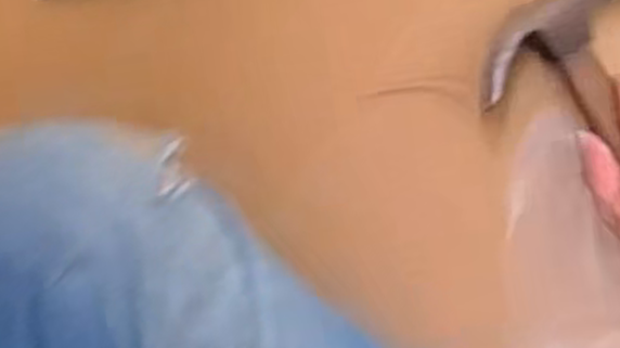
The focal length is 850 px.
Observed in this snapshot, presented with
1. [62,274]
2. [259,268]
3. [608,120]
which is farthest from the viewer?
[608,120]

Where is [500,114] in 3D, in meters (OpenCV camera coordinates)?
(0.140, -0.044, 0.638)

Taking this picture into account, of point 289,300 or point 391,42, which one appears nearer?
point 289,300

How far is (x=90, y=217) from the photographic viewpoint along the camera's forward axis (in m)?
0.394

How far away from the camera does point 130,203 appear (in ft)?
1.333

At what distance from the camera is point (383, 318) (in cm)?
64.3

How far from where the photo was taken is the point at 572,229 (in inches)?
25.42

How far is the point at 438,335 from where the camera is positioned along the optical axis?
0.643 m

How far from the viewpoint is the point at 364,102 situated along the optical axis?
65.5cm

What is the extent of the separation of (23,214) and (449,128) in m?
0.357

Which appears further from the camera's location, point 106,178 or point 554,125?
point 554,125

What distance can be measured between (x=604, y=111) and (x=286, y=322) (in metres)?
0.300

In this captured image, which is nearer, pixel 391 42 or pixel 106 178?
pixel 106 178

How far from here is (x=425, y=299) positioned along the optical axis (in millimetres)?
645

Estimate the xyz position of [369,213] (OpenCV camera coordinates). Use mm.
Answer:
(44, 30, 650)

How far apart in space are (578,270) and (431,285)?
11.0 cm

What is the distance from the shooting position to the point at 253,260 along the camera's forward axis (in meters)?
0.443

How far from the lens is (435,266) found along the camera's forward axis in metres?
0.646

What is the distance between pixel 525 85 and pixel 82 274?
0.371 metres

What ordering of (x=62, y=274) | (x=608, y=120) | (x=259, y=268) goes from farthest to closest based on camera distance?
1. (x=608, y=120)
2. (x=259, y=268)
3. (x=62, y=274)

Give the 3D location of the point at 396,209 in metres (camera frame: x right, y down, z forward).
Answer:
(0.065, 0.027, 0.650)

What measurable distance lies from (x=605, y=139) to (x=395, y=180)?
0.150 meters

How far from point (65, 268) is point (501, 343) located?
0.371 metres
